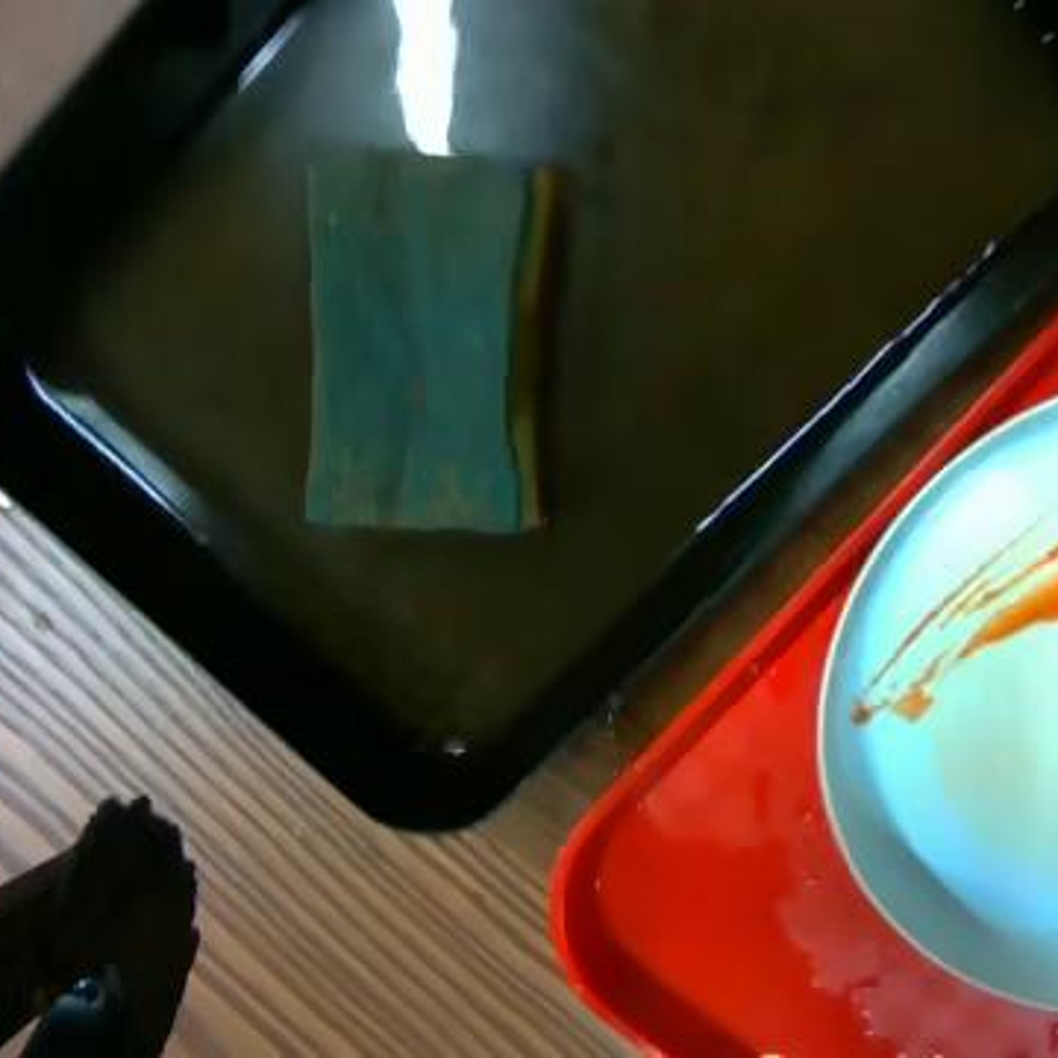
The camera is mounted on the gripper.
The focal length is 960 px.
Does the small black metal pan at 133,468 come before or after the image centre in a right-to-left scan? after
If the photo were rotated a quarter turn counterclockwise, would the small black metal pan at 133,468 end up nearer the bottom or top? bottom
